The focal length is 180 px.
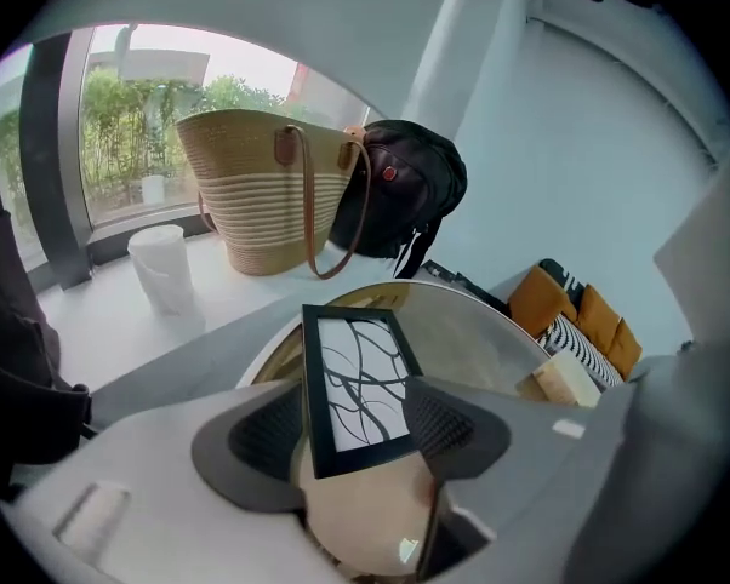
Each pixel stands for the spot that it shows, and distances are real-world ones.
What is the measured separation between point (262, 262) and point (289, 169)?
0.158 m

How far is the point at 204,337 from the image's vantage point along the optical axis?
197 millimetres

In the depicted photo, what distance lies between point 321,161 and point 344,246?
247 millimetres

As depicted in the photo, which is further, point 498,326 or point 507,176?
point 507,176

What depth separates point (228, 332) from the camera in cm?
22.2

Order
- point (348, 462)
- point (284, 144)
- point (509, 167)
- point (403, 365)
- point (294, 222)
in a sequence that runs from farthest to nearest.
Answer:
point (509, 167), point (294, 222), point (284, 144), point (403, 365), point (348, 462)

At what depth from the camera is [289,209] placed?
0.840 ft

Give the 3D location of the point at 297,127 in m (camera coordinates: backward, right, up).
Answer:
(-0.181, -0.086, 0.213)

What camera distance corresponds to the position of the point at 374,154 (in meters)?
0.351

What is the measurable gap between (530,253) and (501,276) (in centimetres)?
31.3

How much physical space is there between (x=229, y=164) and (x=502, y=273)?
1.813 meters

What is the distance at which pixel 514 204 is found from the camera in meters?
1.121

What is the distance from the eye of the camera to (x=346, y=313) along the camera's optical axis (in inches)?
6.29

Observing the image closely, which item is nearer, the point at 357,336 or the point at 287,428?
the point at 287,428

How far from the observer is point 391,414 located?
122 mm

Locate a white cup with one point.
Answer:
(160, 265)

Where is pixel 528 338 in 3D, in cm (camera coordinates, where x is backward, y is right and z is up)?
(-32.3, 36.2, -10.3)

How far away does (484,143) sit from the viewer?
1.032 metres
